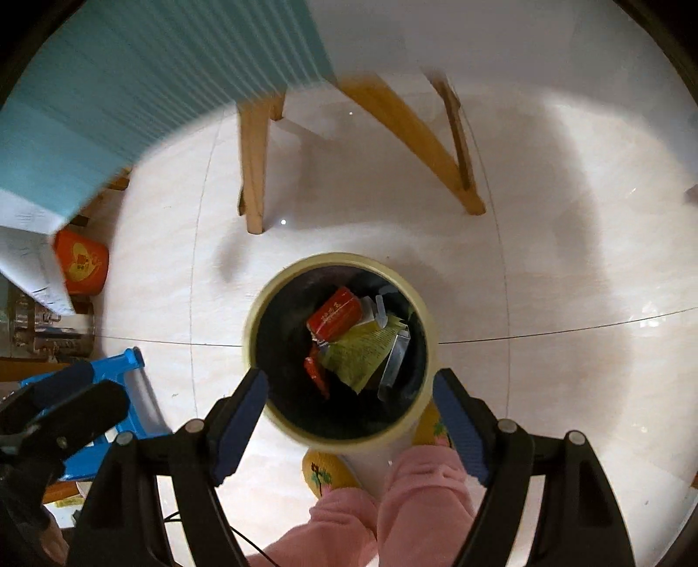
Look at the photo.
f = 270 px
**wondering how long the red carton seen at (340,312) is
Use metres.**
Probably 0.094 m.

**Planning a pinch grasp on the red carton seen at (340,312): how wide is it (metres)?**
I'd estimate 0.059 m.

